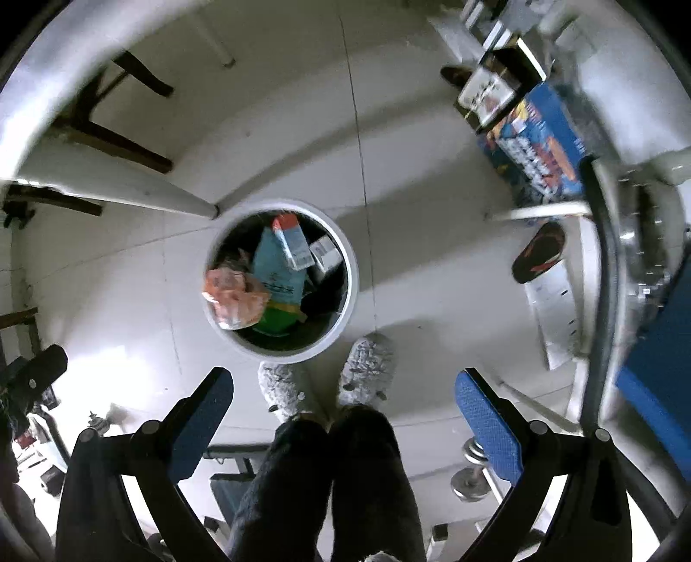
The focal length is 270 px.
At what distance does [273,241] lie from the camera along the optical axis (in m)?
0.453

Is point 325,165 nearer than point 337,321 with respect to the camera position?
No

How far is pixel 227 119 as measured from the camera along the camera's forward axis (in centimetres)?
63.7

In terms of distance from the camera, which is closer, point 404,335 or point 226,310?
point 226,310

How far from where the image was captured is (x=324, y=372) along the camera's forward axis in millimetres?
686

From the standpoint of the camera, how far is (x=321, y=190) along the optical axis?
2.126 ft

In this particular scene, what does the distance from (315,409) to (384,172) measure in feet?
2.027

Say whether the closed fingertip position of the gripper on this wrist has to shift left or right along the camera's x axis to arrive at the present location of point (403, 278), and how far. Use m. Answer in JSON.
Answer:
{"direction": "right", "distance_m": 0.139}

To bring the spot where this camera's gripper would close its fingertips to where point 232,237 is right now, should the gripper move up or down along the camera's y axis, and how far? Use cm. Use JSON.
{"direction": "up", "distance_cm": 12.7}

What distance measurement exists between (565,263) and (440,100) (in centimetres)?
61.7

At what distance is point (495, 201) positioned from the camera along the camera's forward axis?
631 mm

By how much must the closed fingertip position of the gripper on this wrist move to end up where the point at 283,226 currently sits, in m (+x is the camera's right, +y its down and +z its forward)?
(-0.104, -0.141, 0.292)

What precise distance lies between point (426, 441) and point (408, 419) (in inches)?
4.35

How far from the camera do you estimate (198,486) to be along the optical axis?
754mm

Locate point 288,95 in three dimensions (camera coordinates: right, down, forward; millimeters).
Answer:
(-172, -576, 624)

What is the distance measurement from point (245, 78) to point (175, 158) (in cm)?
34.5

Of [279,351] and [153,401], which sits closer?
[279,351]

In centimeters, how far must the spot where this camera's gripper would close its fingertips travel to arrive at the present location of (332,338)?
26.7

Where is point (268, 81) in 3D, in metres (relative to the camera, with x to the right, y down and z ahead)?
(-0.243, -0.650, 0.620)

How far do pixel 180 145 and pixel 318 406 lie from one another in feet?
2.939

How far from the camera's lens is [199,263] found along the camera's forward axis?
0.674 m

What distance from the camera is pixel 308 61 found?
608 mm

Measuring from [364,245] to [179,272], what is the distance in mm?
541

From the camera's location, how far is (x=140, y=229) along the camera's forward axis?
673 mm

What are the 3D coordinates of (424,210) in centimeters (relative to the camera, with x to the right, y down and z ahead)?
(19.8, -20.5, 64.3)
